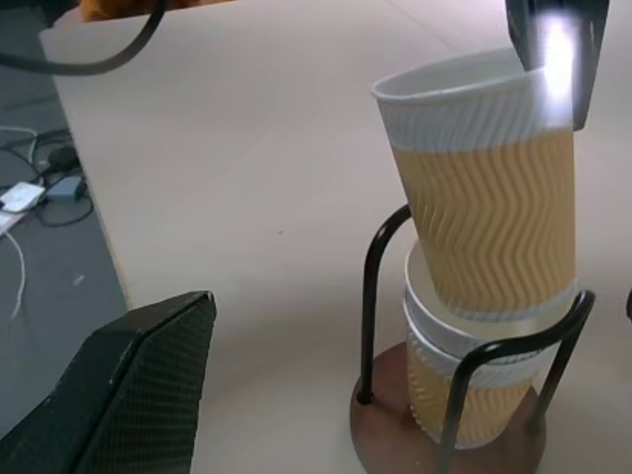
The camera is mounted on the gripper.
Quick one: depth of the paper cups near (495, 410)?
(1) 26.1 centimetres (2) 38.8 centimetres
(1) 26.1 centimetres
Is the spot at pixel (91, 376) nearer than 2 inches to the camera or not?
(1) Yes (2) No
(2) No
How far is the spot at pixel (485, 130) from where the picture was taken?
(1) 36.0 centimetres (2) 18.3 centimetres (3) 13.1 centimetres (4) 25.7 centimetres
(2) 18.3 centimetres
